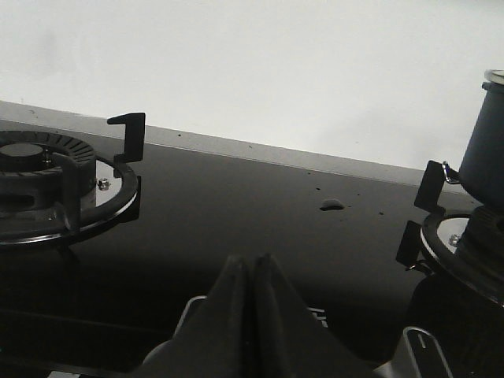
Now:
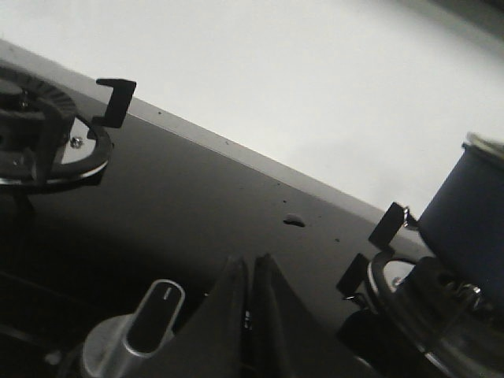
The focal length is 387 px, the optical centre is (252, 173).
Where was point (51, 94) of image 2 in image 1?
[69, 145]
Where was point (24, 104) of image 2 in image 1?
[47, 161]
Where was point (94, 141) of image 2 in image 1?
[120, 178]
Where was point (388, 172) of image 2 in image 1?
[421, 130]
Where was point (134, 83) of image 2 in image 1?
[143, 114]
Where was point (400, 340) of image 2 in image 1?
[469, 300]
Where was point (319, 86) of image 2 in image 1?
[325, 65]
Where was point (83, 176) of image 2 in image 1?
[116, 213]
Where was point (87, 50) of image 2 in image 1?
[97, 95]
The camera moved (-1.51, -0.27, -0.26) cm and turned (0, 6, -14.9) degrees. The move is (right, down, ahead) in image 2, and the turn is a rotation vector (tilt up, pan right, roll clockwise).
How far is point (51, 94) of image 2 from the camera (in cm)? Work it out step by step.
In image 1: (69, 145)
Lens distortion: small
Corrected for the turn = (69, 145) rotated by (0, -6, 14.9) degrees = (32, 89)
Parallax in x = 32 - 51 = -19 px
Pixels from centre = 32 - 252 = -220 px
Depth = (focal length * move right - pixels from centre * move ahead) / parallax = (387 * (-1.51) - (-220) * (-0.26)) / (-19) = (-584.37 - 57.2) / (-19) = -641.57 / (-19) = 33.8 cm
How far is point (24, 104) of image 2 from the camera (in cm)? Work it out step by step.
In image 1: (47, 161)
Lens distortion: small
Corrected for the turn = (47, 161) rotated by (0, -6, 14.9) degrees = (3, 99)
Parallax in x = 3 - 24 = -21 px
Pixels from centre = 3 - 252 = -249 px
Depth = (focal length * move right - pixels from centre * move ahead) / parallax = (387 * (-1.51) - (-249) * (-0.26)) / (-21) = (-584.37 - 64.74) / (-21) = -649.11 / (-21) = 30.9 cm
